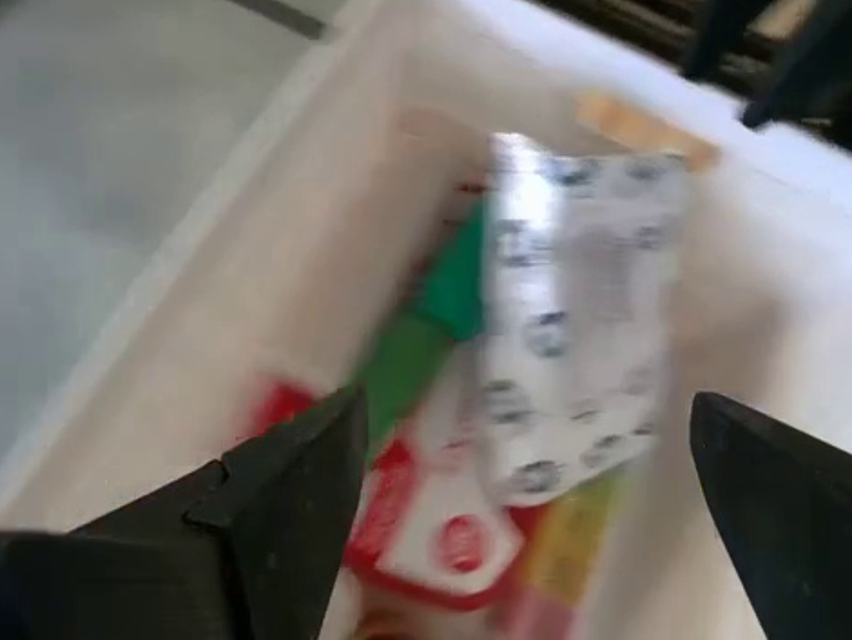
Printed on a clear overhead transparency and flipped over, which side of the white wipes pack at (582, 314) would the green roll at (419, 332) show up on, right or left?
right
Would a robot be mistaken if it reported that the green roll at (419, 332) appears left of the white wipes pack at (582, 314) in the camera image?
no
